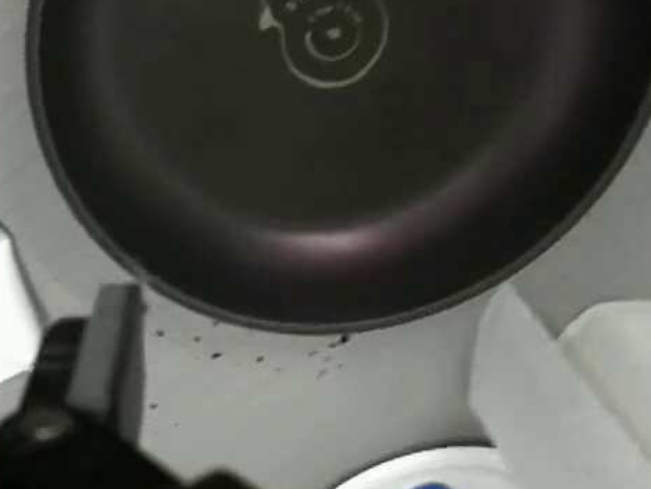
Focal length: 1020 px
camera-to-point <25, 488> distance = 4.2 in.
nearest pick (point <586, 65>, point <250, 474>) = Point <586, 65>.
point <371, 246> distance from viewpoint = 21.5 in.
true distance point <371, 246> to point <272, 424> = 6.3 in.
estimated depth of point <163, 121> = 19.9 in.
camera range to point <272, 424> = 25.4 in.
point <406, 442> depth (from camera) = 26.6 in.
